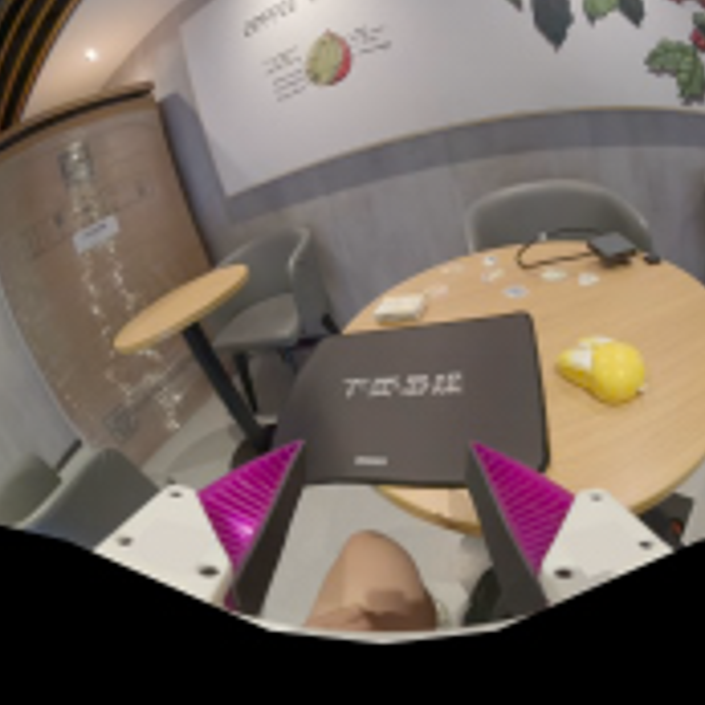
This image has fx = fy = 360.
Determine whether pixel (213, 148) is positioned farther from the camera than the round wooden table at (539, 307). Yes
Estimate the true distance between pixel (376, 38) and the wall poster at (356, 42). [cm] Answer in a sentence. Pixel (376, 38) and the wall poster at (356, 42) sit about 8.9 centimeters from each other.
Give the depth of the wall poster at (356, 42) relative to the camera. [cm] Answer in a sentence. In this image, the depth of the wall poster at (356, 42) is roughly 103.0 centimeters.
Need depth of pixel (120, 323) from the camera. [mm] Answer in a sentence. Seen from the camera, pixel (120, 323) lies at a depth of 1563 millimeters.
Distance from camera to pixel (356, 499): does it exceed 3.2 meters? No
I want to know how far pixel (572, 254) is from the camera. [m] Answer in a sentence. Measured from the camera, pixel (572, 254) is 0.505 meters away.
